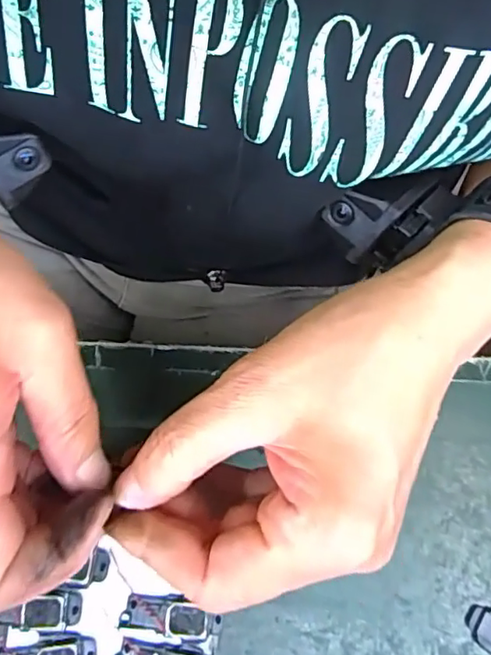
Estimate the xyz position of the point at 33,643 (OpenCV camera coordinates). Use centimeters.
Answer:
(-8.3, 12.1, 23.6)

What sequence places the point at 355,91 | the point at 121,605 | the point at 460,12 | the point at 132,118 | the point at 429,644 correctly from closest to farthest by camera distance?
the point at 460,12
the point at 355,91
the point at 132,118
the point at 121,605
the point at 429,644

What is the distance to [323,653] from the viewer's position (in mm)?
280

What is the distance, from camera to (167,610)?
239 millimetres

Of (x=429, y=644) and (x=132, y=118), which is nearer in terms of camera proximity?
(x=132, y=118)

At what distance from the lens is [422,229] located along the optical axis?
0.24 meters

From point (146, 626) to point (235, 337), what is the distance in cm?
22.3

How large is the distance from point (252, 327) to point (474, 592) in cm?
21.3

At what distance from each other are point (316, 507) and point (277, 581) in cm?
2.3

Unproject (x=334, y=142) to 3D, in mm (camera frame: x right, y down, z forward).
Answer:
(32, -67, 200)

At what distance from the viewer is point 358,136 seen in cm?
19.8

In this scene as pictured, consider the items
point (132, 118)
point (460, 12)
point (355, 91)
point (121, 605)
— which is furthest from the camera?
point (121, 605)

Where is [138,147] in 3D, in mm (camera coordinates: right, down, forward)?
(-45, -76, 231)

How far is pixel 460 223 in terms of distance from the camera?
0.717 ft

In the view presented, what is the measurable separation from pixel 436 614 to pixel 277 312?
0.687ft

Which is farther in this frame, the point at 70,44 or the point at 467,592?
the point at 467,592

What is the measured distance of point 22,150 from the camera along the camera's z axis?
0.22m

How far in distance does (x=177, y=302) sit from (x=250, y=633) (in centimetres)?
22.3

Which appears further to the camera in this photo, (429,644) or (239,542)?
(429,644)

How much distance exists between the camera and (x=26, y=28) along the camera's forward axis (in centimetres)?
18.7

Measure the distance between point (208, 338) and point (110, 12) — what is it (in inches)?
11.20

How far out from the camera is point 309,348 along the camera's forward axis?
182 mm

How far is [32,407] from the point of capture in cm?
18.9
